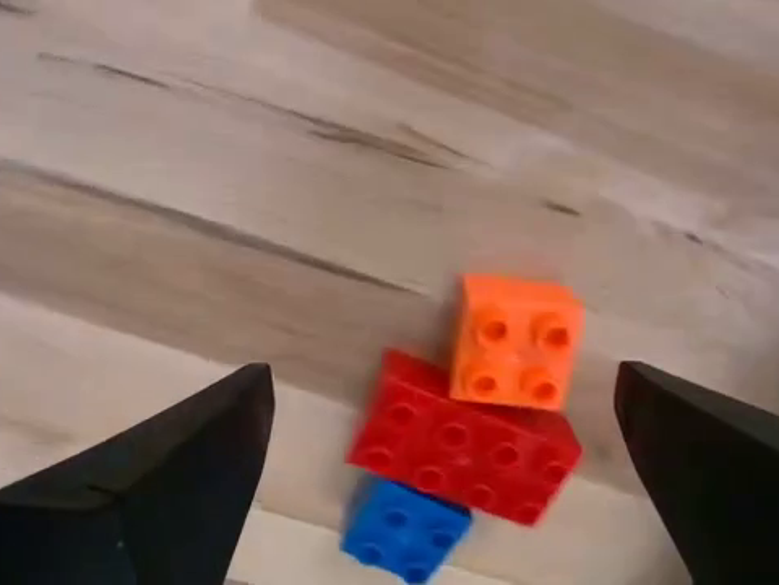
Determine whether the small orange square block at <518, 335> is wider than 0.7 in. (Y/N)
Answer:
Y.
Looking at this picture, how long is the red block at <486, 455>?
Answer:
2.4 in.
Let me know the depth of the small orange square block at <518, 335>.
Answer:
5.7 in.
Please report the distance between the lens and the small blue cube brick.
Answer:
6.6 in.
